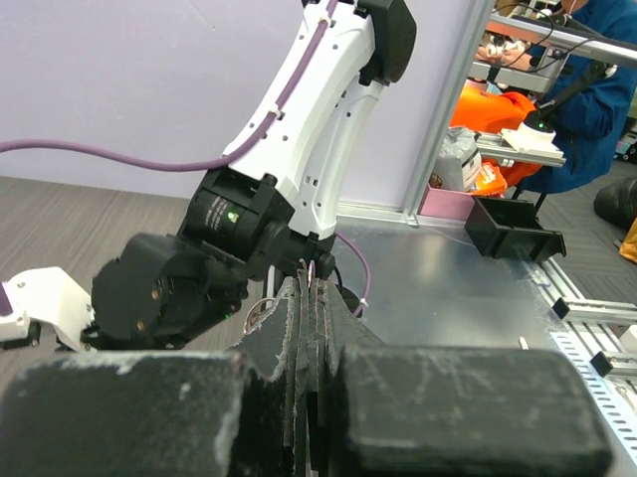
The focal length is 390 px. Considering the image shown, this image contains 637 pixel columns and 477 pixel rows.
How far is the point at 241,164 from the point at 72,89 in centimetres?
54.7

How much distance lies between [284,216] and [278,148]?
5.7cm

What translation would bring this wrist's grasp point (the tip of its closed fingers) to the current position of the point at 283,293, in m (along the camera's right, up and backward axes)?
(-0.008, 0.002, 0.027)

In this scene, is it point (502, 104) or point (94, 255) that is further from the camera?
point (502, 104)

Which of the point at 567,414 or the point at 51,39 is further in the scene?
the point at 51,39

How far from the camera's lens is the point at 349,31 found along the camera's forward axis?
13.10 inches

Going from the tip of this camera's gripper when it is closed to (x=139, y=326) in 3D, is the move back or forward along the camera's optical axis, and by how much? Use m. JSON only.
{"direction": "forward", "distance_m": 0.096}

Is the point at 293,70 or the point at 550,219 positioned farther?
the point at 550,219

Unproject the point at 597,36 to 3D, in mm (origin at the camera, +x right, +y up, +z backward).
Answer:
(508, 374, -706)

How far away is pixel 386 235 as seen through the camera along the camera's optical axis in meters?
0.782

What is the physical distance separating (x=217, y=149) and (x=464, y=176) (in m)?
0.503

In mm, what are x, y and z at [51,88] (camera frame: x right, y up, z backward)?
(-466, 264, -671)

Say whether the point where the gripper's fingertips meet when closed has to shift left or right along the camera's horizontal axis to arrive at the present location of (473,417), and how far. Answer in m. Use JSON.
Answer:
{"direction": "right", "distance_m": 0.016}

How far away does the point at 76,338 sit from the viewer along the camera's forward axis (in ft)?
0.903

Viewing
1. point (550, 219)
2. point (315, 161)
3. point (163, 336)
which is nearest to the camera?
point (163, 336)

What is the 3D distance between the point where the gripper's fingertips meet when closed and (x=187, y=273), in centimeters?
14.7

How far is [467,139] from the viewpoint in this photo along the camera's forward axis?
2.640ft

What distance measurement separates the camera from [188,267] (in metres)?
0.267

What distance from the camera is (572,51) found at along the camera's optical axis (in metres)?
0.722

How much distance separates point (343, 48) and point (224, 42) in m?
0.399

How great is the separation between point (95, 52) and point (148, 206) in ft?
0.883

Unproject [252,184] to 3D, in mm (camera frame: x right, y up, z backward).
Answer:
(-55, 46, -321)

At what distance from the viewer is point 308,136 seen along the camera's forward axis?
0.338 m

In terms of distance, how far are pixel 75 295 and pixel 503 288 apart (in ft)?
2.179

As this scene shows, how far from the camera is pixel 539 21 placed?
0.716 m

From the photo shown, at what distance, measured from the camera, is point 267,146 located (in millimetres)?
324

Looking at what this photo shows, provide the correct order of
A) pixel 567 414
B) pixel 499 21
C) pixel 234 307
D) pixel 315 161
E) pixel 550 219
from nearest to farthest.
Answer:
pixel 567 414 < pixel 234 307 < pixel 315 161 < pixel 499 21 < pixel 550 219
